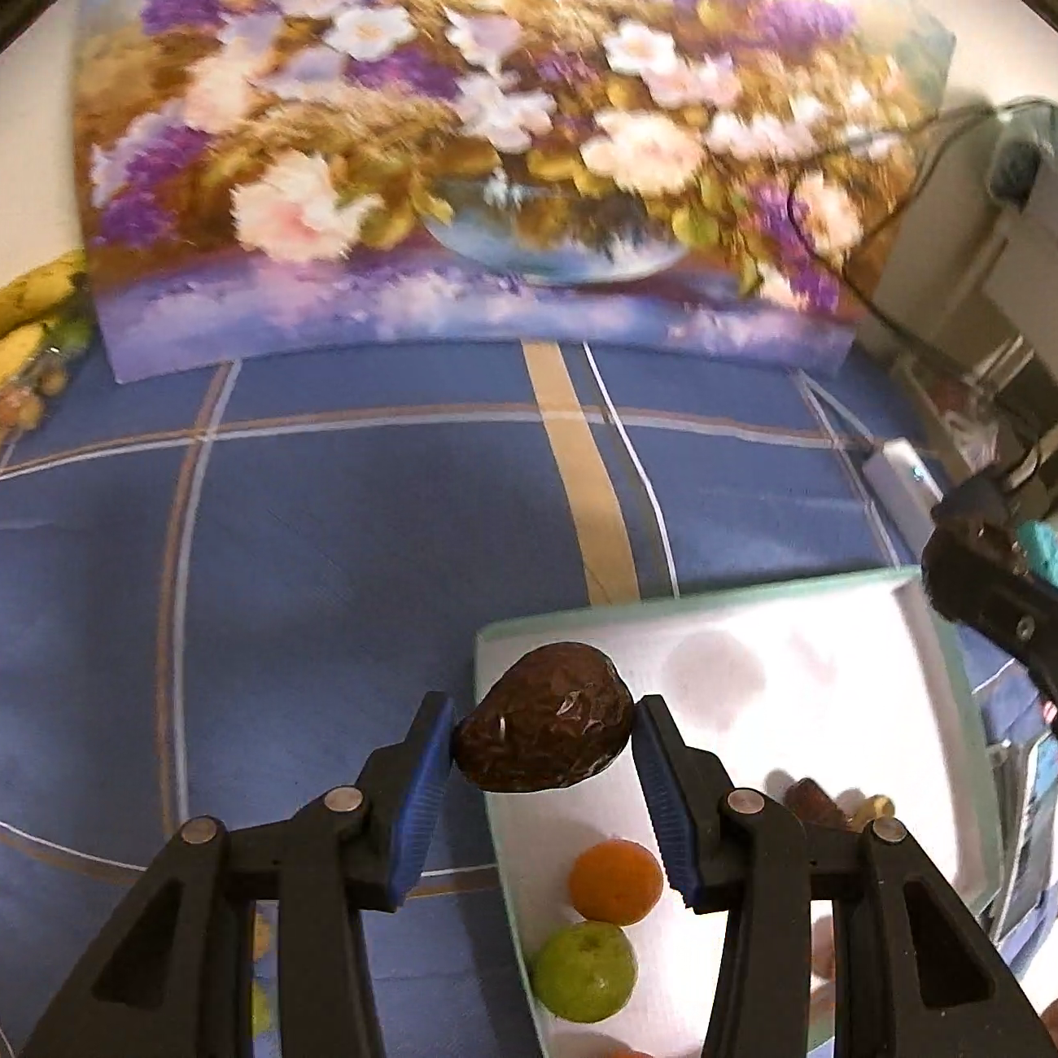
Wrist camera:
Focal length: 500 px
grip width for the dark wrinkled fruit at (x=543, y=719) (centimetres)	4.3
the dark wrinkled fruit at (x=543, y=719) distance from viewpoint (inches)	4.2
